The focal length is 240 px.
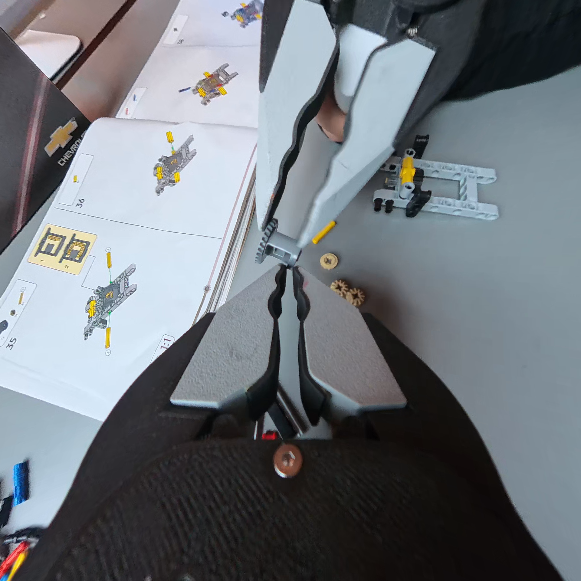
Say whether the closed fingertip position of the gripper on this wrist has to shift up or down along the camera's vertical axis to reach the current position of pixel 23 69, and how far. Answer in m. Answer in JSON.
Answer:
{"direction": "up", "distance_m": 0.170}

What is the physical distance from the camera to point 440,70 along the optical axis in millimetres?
108

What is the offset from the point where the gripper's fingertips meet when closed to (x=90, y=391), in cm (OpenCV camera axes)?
(-14.5, 8.8, 2.4)

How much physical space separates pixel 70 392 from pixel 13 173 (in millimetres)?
208

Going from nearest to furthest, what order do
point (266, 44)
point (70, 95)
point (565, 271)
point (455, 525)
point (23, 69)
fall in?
point (455, 525) < point (266, 44) < point (565, 271) < point (23, 69) < point (70, 95)

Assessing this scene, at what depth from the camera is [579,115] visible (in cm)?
19.4

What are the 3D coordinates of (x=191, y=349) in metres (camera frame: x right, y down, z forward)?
(-0.033, 0.019, 0.080)

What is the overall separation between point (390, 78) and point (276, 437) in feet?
0.649

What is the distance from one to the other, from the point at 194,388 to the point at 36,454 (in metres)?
0.199

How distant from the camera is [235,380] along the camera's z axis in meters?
0.070

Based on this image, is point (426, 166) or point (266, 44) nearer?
point (266, 44)

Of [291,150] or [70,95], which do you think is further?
[70,95]

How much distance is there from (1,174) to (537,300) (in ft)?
1.420

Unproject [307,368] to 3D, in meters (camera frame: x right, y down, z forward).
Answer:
(0.005, 0.024, 0.074)

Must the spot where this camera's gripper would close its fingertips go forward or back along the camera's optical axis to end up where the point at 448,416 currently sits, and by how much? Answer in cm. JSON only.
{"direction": "back", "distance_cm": 9.1}

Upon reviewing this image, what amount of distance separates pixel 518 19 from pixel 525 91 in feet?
0.174

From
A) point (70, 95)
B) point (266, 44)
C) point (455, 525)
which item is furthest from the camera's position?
point (70, 95)

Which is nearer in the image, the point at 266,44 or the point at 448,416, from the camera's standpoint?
the point at 448,416

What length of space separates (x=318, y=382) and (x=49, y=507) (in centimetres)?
21.8

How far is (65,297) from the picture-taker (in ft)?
0.673

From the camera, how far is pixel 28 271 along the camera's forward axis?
21.8 cm

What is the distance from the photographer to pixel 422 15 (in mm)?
106

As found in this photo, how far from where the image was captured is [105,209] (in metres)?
0.226

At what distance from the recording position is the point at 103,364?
18.1 centimetres

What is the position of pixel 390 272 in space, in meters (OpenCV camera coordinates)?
(0.072, -0.013, 0.176)

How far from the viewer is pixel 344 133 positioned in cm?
12.4

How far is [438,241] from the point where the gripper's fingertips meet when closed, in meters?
0.113
